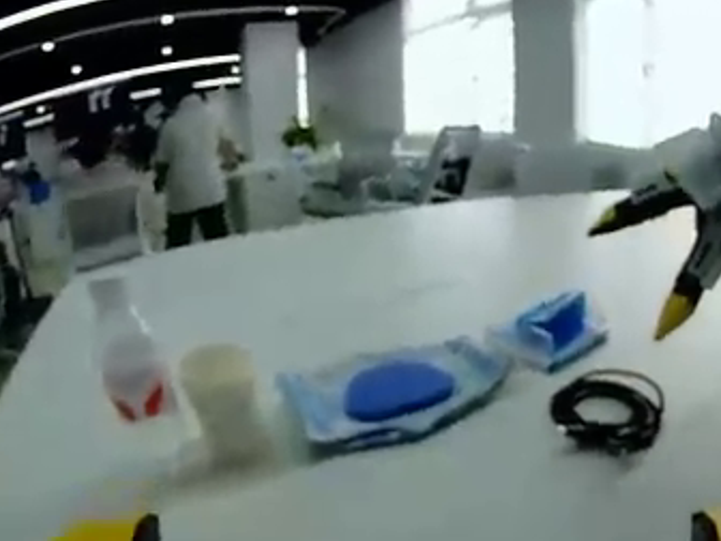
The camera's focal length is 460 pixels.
**Is the pale cup at column 226, row 400 farther from the camera than the blue packet at column 552, row 331, or is it the other way around?**
blue packet

**Where along the depth axis is the spot at pixel column 140, row 524, counting from the camera? Use centimetres. Just the number.**
9.0

**Tell me how far into the scene the spot at pixel column 604, row 393 sits, measured from the camera. Use centimetres. Just the number.**
39.0

**Can you estimate how far the blue packet at column 552, row 331 is from the pale cup at column 226, row 400? Use centimetres. Just the number.**
35.4

